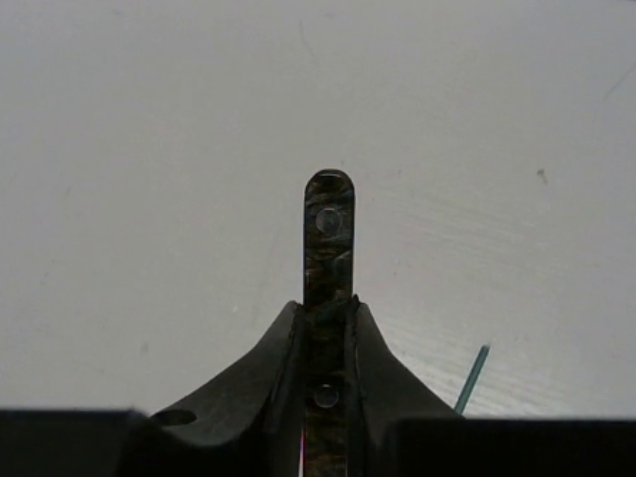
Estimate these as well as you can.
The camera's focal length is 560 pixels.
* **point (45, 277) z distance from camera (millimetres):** 349
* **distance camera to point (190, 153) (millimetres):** 377
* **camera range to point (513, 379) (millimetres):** 290
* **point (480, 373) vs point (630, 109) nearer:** point (480, 373)
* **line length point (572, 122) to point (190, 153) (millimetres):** 251
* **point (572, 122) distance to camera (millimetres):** 355
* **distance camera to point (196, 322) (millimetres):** 324
